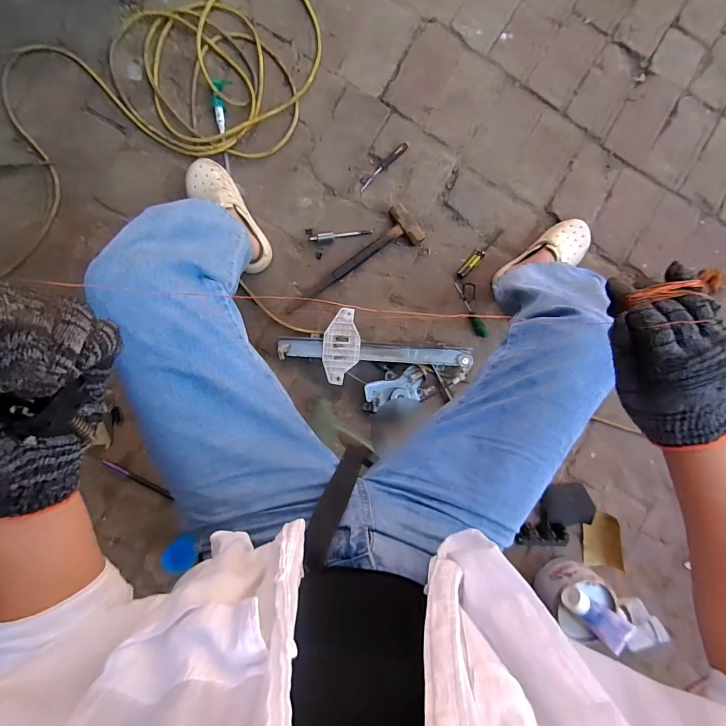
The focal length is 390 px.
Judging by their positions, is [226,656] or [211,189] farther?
[211,189]

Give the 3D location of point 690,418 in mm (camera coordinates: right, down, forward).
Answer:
(260, 44, 306)

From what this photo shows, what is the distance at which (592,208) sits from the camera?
96.8cm

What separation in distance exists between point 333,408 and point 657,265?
89.7 centimetres

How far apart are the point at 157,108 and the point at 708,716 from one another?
1.24m

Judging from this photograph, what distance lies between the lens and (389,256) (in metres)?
0.93

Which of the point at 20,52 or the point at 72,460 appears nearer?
the point at 72,460

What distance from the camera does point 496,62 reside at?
0.95 m

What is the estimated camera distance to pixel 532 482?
1.617 ft

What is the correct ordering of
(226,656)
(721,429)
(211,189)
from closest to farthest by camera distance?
(226,656)
(721,429)
(211,189)

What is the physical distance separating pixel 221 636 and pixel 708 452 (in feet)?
1.30

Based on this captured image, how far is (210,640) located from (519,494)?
1.286 feet

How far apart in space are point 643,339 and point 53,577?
0.46 m

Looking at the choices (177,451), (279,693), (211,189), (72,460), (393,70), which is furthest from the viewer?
(393,70)

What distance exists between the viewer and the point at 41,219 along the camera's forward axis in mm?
884

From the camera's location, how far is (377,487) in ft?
1.66

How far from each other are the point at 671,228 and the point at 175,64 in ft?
4.16

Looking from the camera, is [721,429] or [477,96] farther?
[477,96]

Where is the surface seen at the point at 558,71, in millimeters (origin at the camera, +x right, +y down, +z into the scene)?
(490, -731, 969)

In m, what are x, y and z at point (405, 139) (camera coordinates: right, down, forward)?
(0.101, -0.537, 0.927)

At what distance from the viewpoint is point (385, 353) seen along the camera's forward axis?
0.91 metres

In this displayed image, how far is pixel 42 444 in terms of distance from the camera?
0.22m

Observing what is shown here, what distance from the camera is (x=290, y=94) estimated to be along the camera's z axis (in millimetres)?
905
